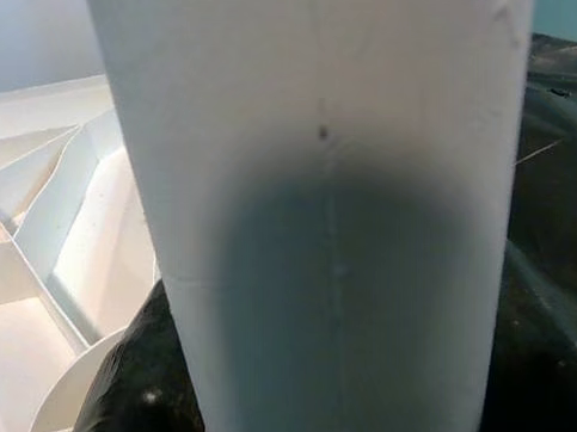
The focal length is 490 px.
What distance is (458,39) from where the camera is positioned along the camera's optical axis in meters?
0.048

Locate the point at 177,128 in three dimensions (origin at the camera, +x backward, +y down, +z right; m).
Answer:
(-0.052, -0.010, -0.012)

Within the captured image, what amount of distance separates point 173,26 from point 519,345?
5.3cm

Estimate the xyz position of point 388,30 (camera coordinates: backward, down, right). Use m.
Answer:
(-0.047, -0.018, 0.010)

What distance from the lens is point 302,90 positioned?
1.93 inches

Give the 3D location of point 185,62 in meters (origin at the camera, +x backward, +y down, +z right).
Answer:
(-0.048, -0.016, -0.011)

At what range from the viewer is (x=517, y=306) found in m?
0.061

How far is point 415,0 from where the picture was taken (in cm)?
4.6

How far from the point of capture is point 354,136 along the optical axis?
2.01 inches

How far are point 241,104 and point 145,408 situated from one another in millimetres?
37

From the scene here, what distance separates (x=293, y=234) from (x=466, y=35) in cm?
2.8

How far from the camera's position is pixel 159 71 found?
0.163 ft

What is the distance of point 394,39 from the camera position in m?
0.047

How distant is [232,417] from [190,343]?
0.033ft

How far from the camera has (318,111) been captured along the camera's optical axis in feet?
0.164

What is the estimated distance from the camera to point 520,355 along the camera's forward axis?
0.192 feet
